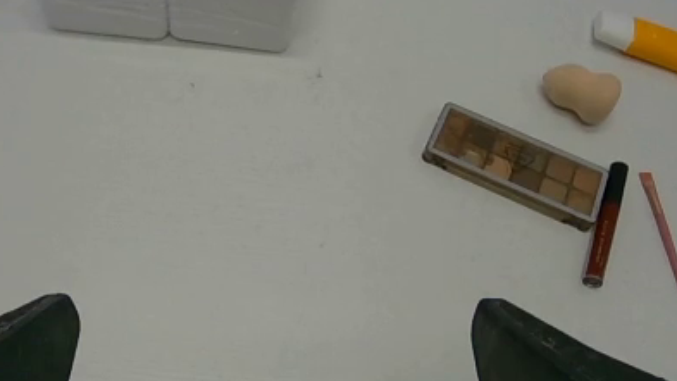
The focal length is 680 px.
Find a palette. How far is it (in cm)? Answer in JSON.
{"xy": [472, 147], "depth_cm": 48.6}
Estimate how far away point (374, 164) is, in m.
0.478
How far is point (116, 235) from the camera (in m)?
0.433
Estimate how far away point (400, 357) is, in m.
0.414
